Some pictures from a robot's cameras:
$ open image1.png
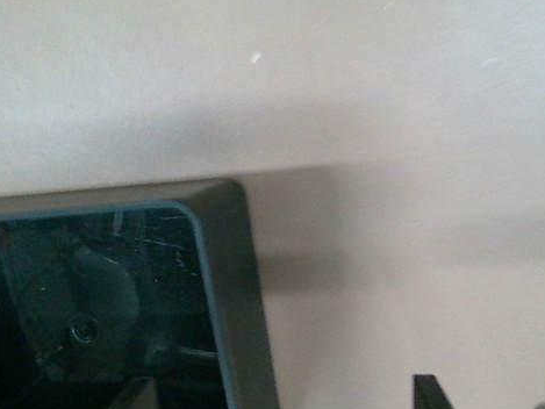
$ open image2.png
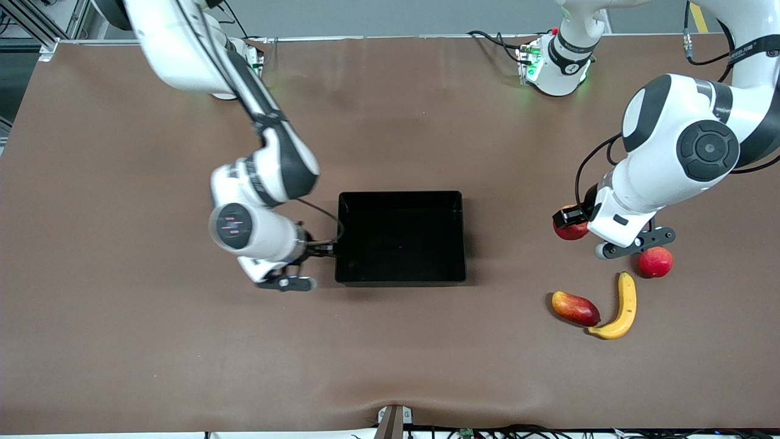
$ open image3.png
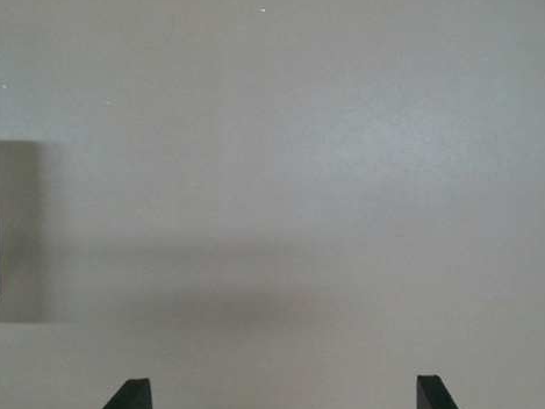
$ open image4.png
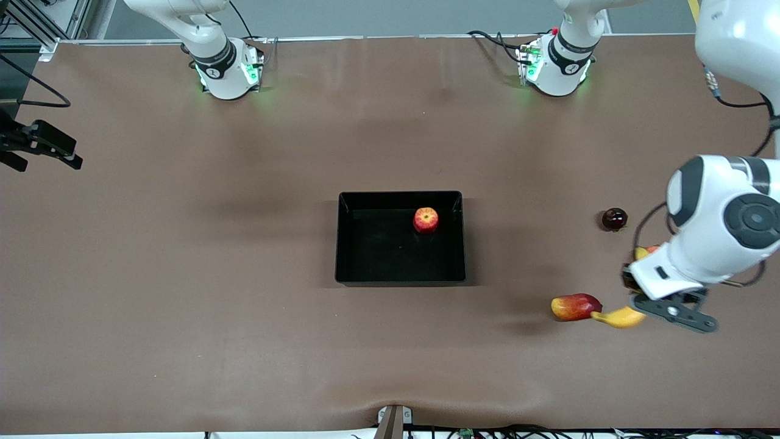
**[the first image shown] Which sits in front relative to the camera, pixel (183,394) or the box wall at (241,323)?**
The box wall at (241,323)

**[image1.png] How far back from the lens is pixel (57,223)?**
About 34.1 cm

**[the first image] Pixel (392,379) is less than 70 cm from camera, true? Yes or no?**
Yes

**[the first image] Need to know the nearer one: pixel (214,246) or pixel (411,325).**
Pixel (214,246)

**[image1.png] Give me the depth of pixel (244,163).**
About 30.4 cm

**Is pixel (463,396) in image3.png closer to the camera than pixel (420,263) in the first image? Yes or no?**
No

